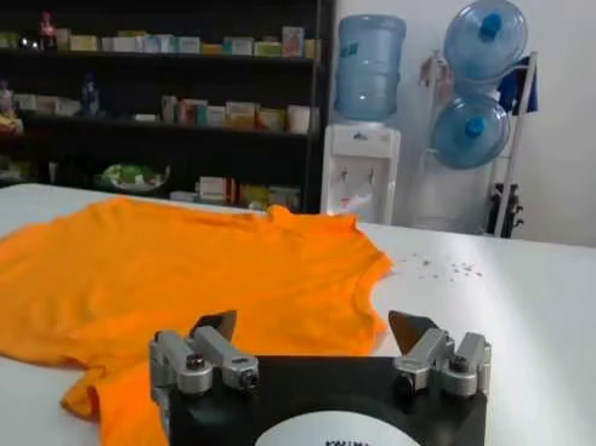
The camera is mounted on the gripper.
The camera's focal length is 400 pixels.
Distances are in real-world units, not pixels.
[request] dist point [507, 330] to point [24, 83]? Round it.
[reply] As the crow flies, point [507, 330] to point [24, 83] is 107 in.
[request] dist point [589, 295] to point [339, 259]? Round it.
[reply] As the crow flies, point [589, 295] to point [339, 259] is 12 in.
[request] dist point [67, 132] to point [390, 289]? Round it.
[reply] As the crow flies, point [67, 132] to point [390, 289] is 92 in.
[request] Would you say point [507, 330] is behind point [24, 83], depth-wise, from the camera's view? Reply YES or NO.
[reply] NO.
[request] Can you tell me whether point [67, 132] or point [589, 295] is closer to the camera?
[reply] Of point [589, 295] and point [67, 132], the one nearer the lens is point [589, 295].
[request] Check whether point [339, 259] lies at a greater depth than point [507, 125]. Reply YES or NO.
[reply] NO.
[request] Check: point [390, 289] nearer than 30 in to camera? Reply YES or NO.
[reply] YES.
